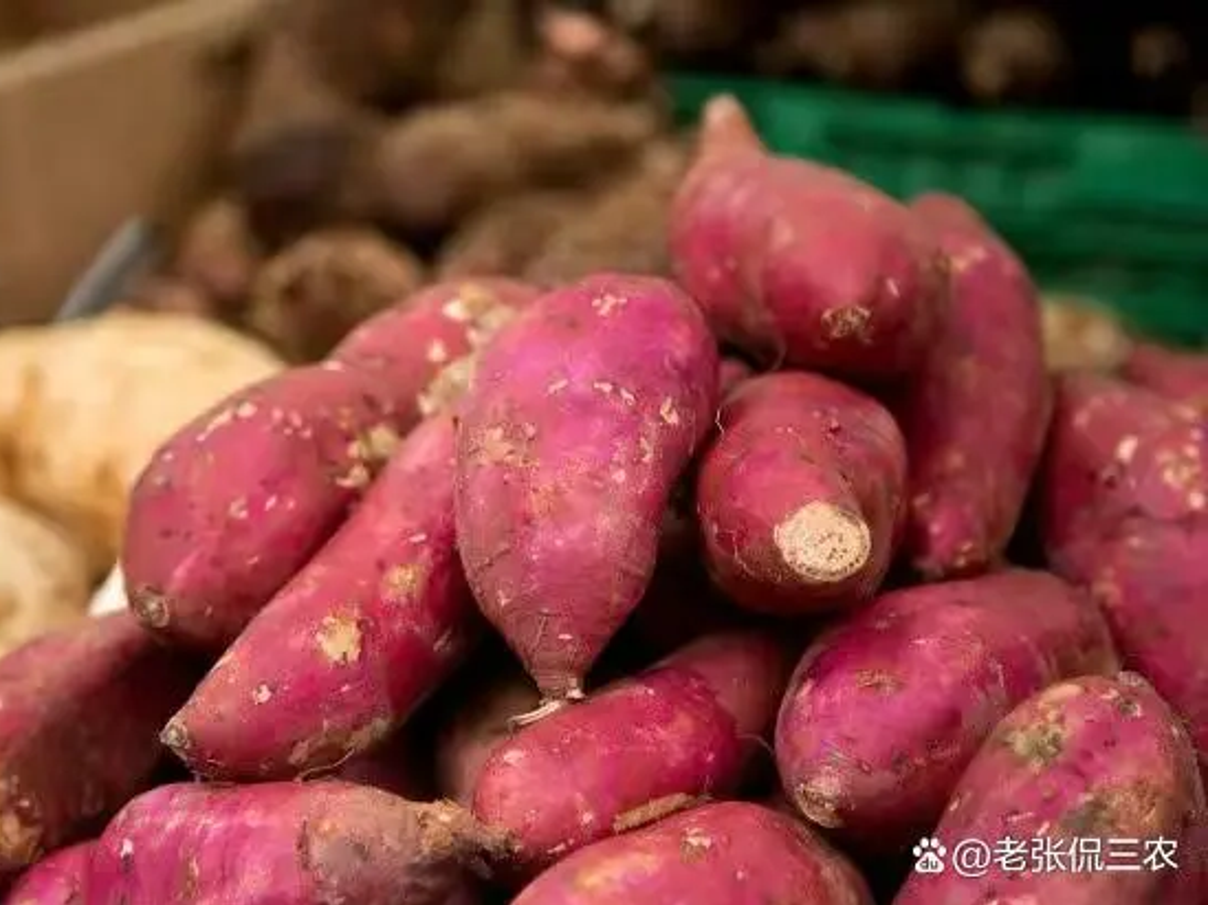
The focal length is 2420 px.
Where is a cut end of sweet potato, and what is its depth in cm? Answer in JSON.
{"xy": [824, 542], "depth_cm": 71.9}
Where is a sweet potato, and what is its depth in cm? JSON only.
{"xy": [579, 461], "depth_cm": 74.2}
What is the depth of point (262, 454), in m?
0.80
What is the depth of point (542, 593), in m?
0.73
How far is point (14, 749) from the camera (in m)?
0.80
